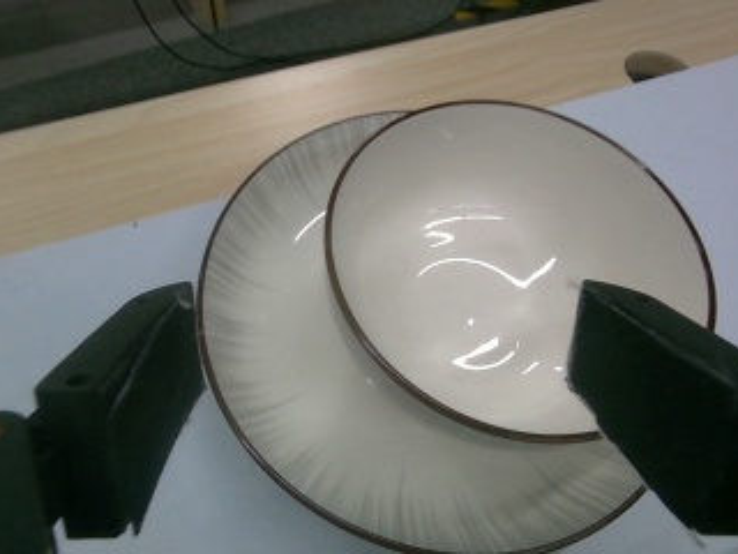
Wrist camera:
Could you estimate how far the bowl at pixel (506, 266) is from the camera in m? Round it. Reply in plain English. The camera is 0.22 m from the bowl at pixel (506, 266).
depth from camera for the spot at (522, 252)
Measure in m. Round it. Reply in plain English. Estimated at 0.22 m.
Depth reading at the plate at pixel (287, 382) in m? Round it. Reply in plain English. That's 0.18 m.
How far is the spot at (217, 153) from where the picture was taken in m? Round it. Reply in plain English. That's 0.28 m.
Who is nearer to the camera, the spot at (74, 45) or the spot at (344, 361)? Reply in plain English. The spot at (344, 361), by the look of it.
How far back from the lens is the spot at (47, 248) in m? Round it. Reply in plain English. 0.21 m, roughly.
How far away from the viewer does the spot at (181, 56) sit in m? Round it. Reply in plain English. 1.25 m, roughly.
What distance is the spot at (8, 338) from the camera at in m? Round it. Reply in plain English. Close to 0.19 m.
